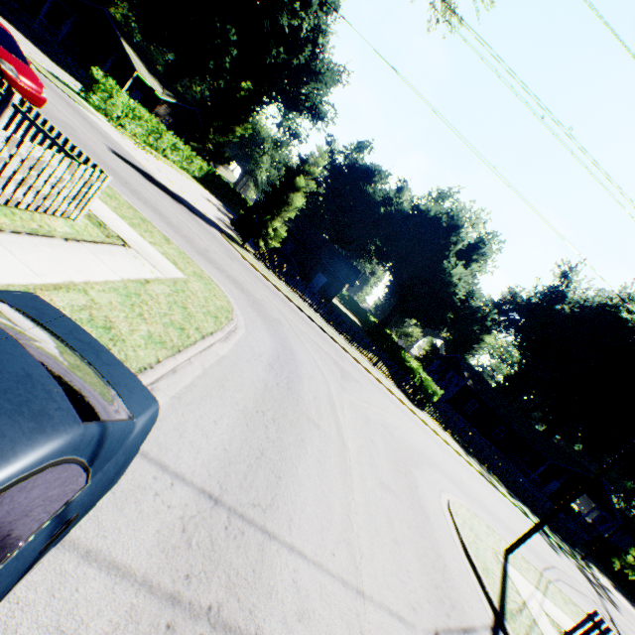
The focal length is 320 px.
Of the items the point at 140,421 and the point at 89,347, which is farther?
the point at 89,347

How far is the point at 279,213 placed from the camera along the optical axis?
74.5 ft

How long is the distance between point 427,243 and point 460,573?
3888 centimetres

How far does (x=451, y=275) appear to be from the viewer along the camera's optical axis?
37.3 metres

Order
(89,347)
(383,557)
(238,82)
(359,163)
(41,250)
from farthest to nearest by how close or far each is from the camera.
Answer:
(359,163) → (238,82) → (383,557) → (41,250) → (89,347)

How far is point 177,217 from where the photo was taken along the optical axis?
15055 mm

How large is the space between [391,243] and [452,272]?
9654 mm

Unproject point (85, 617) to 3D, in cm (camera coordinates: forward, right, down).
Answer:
(234, -171, 221)

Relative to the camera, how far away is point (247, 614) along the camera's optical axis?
10.5 ft

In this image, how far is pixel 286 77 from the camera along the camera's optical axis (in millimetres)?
45500

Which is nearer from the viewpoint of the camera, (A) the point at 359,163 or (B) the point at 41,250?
(B) the point at 41,250

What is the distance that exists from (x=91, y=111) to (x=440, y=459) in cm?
2971

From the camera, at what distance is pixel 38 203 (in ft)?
19.8

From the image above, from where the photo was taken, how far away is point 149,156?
25.2 m

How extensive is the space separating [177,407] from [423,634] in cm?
512

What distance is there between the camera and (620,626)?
16.0 meters

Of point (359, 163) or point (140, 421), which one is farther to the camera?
point (359, 163)

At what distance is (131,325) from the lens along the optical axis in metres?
5.41

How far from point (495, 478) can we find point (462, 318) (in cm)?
2305

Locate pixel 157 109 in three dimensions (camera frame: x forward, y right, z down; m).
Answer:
(36.03, -18.18, -23.59)

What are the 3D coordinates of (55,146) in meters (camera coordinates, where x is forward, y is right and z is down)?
(6.98, -5.77, -3.76)

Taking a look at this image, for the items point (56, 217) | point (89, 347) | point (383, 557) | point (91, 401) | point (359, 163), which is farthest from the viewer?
point (359, 163)

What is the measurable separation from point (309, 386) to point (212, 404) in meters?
4.69
